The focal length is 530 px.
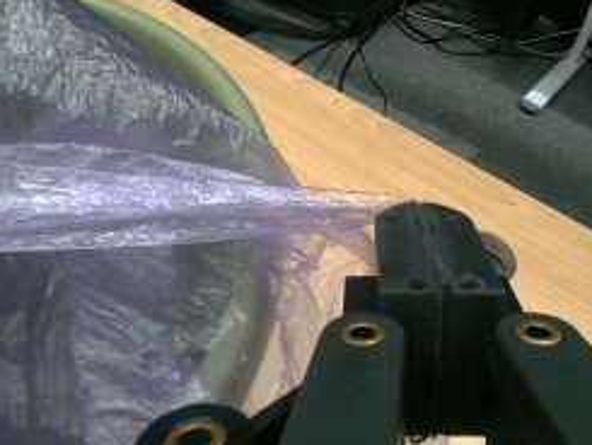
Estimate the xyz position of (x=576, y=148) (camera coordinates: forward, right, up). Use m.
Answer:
(1.442, 0.827, 0.217)

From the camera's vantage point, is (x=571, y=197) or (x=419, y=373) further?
(x=571, y=197)

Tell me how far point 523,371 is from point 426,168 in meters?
0.380

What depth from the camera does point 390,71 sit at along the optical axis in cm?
163.7

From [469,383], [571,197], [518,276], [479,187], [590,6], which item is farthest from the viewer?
[590,6]

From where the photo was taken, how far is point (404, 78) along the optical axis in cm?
161.6

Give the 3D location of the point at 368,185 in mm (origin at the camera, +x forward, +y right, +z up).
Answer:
(410, 58, 30)

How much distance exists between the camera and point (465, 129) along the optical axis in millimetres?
1475

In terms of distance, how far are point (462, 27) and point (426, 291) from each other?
1967mm

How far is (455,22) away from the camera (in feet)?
6.050

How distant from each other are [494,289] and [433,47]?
6.009 ft

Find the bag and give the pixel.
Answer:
(8, 158)

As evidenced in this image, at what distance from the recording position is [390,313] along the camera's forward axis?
0.080 m

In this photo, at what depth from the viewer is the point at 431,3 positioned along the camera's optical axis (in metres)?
1.924

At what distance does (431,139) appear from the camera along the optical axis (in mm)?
1440

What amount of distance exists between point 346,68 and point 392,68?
5.97 inches

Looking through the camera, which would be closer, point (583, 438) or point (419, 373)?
point (583, 438)

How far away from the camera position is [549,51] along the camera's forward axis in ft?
5.787
